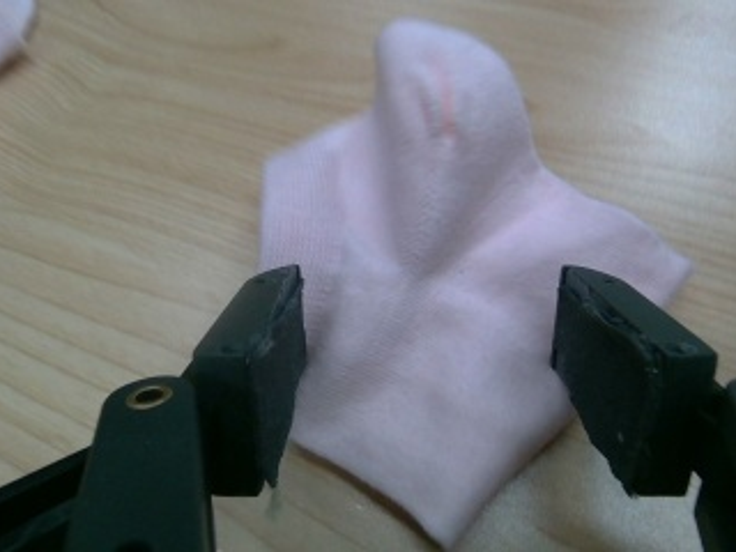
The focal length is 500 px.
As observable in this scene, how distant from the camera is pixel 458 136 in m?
0.121

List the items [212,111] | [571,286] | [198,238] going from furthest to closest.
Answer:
[212,111] → [198,238] → [571,286]

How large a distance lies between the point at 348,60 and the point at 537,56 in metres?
0.063

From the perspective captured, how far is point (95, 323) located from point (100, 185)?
47mm

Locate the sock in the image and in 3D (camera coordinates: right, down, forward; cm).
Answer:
[445, 300], at (1.6, 0.5, 10.0)

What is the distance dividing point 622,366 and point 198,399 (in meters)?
0.059

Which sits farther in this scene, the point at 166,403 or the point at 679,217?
the point at 679,217

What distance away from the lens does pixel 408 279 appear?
102 millimetres

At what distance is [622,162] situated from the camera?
0.136 metres

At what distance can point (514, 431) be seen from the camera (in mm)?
101

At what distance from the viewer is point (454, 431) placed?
0.103 meters

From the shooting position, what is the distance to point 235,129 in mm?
158

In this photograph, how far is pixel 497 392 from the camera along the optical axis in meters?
0.097

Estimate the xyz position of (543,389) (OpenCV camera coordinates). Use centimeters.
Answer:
(3.4, 2.2, 9.6)

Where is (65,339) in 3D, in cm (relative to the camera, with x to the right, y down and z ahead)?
(-7.4, 1.6, 12.5)

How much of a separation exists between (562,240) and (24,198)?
15.1 cm

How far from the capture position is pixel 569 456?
0.099 metres

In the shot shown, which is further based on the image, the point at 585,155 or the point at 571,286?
the point at 585,155
